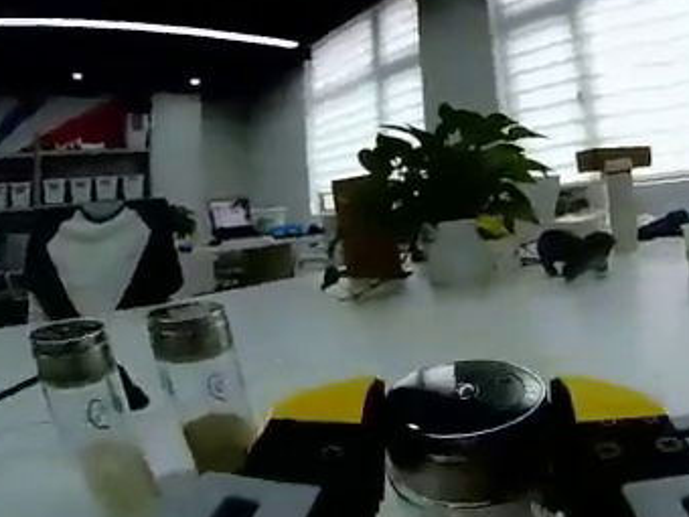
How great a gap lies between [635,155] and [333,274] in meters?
1.35

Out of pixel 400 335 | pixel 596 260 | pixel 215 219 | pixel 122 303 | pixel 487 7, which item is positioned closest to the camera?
pixel 400 335

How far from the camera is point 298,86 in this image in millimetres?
4370

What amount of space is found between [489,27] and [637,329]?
2.56 meters

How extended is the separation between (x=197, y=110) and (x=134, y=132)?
36.42 inches

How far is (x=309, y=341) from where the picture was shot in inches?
23.52

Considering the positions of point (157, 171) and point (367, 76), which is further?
point (157, 171)

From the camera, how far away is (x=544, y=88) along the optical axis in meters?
2.14

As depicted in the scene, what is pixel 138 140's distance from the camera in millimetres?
4448

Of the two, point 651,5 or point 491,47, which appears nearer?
point 651,5

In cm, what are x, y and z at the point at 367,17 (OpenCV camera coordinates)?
(10.5, -212.1, 337.8)

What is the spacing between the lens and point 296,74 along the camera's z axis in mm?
4386

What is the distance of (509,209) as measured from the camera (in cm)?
85.9

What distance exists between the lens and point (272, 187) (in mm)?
5052

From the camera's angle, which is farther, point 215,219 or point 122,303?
point 215,219

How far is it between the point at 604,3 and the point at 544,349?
2.29 m

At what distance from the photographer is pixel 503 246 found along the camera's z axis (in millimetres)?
783

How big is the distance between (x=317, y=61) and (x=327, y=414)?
177.42 inches

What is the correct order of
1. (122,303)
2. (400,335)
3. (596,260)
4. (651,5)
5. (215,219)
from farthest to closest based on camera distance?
(215,219) > (651,5) > (122,303) > (596,260) > (400,335)

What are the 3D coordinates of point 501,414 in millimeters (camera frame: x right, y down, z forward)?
(36, 39, 94)

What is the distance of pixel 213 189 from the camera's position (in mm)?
5077

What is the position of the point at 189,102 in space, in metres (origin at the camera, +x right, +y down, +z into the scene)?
(-2.064, -1.820, 4.906)

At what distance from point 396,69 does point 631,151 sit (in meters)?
2.23
